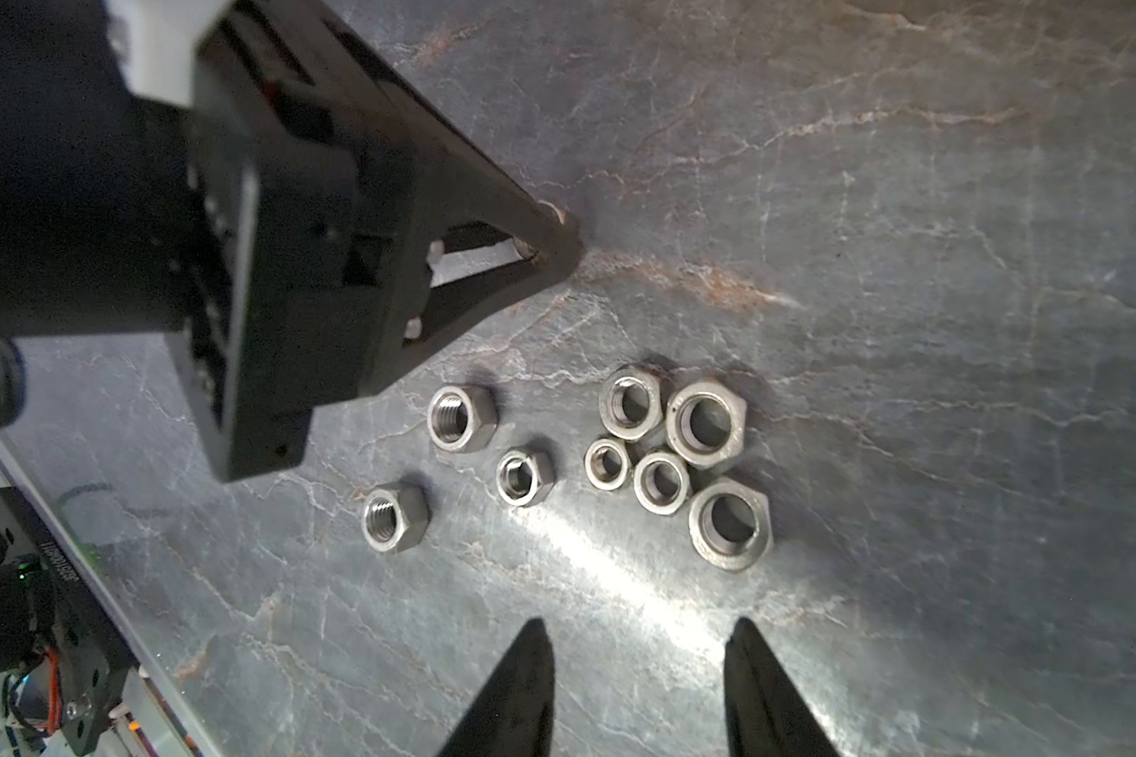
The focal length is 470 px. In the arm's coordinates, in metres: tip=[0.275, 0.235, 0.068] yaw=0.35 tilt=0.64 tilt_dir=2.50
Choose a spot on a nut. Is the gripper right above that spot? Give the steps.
Nut: pixel (730, 540)
Where the gripper would land: (701, 569)
Error right in the picture ≈ 0.010 m
Error up in the picture ≈ 0.009 m
Picture right, in the arm's axes = (cos(yaw), sin(yaw)) = (cos(0.35), sin(0.35)) = (0.939, 0.343)
Picture up, in the arm's axes = (-sin(yaw), cos(yaw)) = (-0.343, 0.939)
Move = error right × picture right + error up × picture up = 0.010 × (0.939, 0.343) + 0.009 × (-0.343, 0.939) = (0.006, 0.012) m
Goal = tip + move = (0.275, 0.235) + (0.006, 0.012) = (0.281, 0.247) m
Length of the move = √(0.006² + 0.012²) = 0.013 m
Lined up (within 0.02 m)? 0.013 < 0.02, so yes
